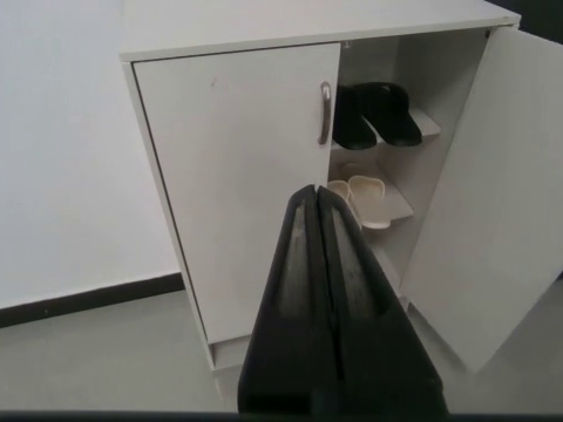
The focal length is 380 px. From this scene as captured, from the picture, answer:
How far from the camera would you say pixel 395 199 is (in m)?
0.79

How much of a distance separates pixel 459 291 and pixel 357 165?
33.6 cm

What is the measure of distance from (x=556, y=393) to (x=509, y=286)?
456mm

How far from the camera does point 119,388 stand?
0.82 meters

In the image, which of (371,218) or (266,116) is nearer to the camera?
(266,116)

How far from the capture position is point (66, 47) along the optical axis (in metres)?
0.57

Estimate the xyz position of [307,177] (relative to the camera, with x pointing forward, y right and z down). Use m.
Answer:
(0.522, 0.036, -0.045)

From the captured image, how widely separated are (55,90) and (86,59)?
0.07m

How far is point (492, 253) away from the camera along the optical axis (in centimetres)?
60.2

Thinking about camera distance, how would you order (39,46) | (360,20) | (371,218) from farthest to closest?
(371,218), (39,46), (360,20)

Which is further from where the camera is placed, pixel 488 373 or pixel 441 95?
pixel 488 373

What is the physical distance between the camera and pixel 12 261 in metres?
0.80

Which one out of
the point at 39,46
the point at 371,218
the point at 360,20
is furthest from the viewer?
the point at 371,218

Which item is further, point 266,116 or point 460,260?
point 460,260

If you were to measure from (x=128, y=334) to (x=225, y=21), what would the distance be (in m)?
0.75

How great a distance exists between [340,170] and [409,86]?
22.3 centimetres

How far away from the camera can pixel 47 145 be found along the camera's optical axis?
66.2 cm

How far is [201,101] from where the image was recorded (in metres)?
0.40

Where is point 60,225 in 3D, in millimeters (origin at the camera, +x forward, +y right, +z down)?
(774, -445, 30)

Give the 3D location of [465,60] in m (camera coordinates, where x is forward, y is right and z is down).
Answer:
(0.541, 0.260, -0.213)

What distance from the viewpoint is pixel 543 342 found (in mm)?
916

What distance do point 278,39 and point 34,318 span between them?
2.927 ft

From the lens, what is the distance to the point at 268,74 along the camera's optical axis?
0.41m
